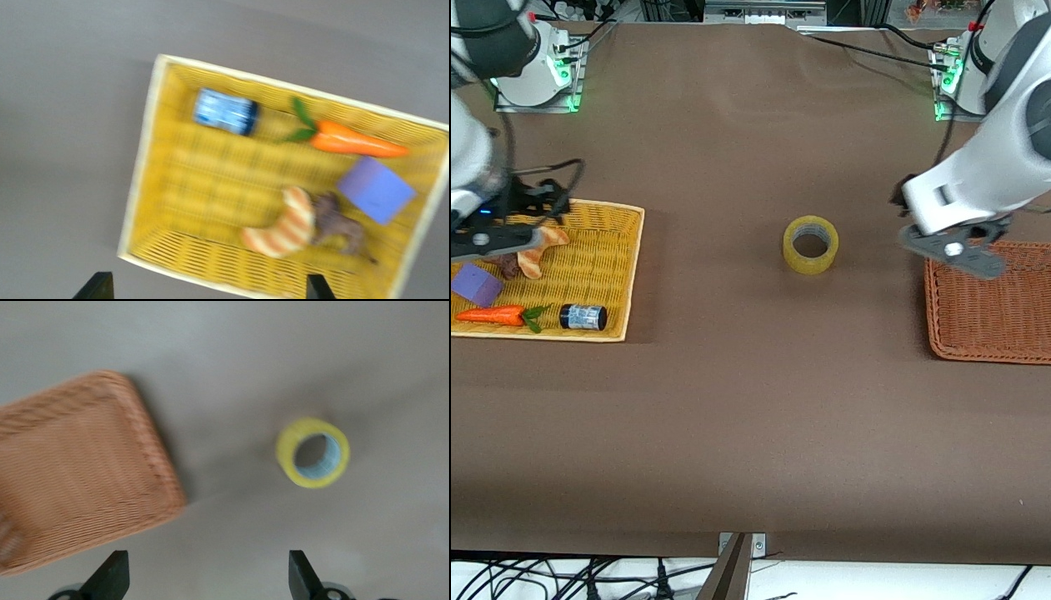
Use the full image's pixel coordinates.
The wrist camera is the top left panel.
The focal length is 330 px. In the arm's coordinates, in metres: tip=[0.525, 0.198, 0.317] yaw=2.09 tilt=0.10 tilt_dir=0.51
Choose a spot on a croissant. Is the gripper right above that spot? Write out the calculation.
Croissant: at (283, 224)
Where the gripper would land: (225, 156)
Offset right in the picture ≈ 0.081 m
Offset up in the picture ≈ -0.096 m
Picture right, in the arm's axes = (cos(yaw), sin(yaw)) = (cos(2.09), sin(2.09)) = (-0.496, 0.868)
Picture up, in the arm's axes = (-sin(yaw), cos(yaw)) = (-0.868, -0.496)
Move = offset right × picture right + offset up × picture up = 0.081 × (-0.496, 0.868) + (-0.096) × (-0.868, -0.496) = (0.043, 0.118) m
Goal = tip + move = (0.525, 0.198) + (0.043, 0.118) = (0.568, 0.316) m
Length of the move = √(0.043² + 0.118²) = 0.126 m
Lined up (within 0.02 m)? 0.126 ≥ 0.02, so no
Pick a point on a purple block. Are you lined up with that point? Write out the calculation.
Purple block: at (376, 190)
Where the gripper would land: (225, 156)
Offset right in the picture ≈ 0.196 m
Offset up in the picture ≈ -0.037 m
Picture right, in the arm's axes = (cos(yaw), sin(yaw)) = (cos(2.09), sin(2.09)) = (-0.496, 0.868)
Picture up, in the arm's axes = (-sin(yaw), cos(yaw)) = (-0.868, -0.496)
Move = offset right × picture right + offset up × picture up = 0.196 × (-0.496, 0.868) + (-0.037) × (-0.868, -0.496) = (-0.065, 0.188) m
Goal = tip + move = (0.525, 0.198) + (-0.065, 0.188) = (0.460, 0.386) m
Length of the move = √((-0.065)² + 0.188²) = 0.199 m
Lined up (within 0.02 m)? 0.199 ≥ 0.02, so no
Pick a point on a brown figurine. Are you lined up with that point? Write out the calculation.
Brown figurine: at (339, 222)
Where the gripper would land: (225, 156)
Offset right in the picture ≈ 0.161 m
Offset up in the picture ≈ -0.095 m
Picture right, in the arm's axes = (cos(yaw), sin(yaw)) = (cos(2.09), sin(2.09)) = (-0.496, 0.868)
Picture up, in the arm's axes = (-sin(yaw), cos(yaw)) = (-0.868, -0.496)
Move = offset right × picture right + offset up × picture up = 0.161 × (-0.496, 0.868) + (-0.095) × (-0.868, -0.496) = (0.003, 0.187) m
Goal = tip + move = (0.525, 0.198) + (0.003, 0.187) = (0.528, 0.385) m
Length of the move = √(0.003² + 0.187²) = 0.187 m
Lined up (within 0.02 m)? 0.187 ≥ 0.02, so no
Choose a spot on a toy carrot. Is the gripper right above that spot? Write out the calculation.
Toy carrot: at (347, 137)
Where the gripper would land: (225, 156)
Offset right in the picture ≈ 0.164 m
Offset up in the picture ≈ 0.029 m
Picture right, in the arm's axes = (cos(yaw), sin(yaw)) = (cos(2.09), sin(2.09)) = (-0.496, 0.868)
Picture up, in the arm's axes = (-sin(yaw), cos(yaw)) = (-0.868, -0.496)
Move = offset right × picture right + offset up × picture up = 0.164 × (-0.496, 0.868) + 0.029 × (-0.868, -0.496) = (-0.107, 0.128) m
Goal = tip + move = (0.525, 0.198) + (-0.107, 0.128) = (0.418, 0.326) m
Length of the move = √((-0.107)² + 0.128²) = 0.167 m
Lined up (within 0.02 m)? 0.167 ≥ 0.02, so no
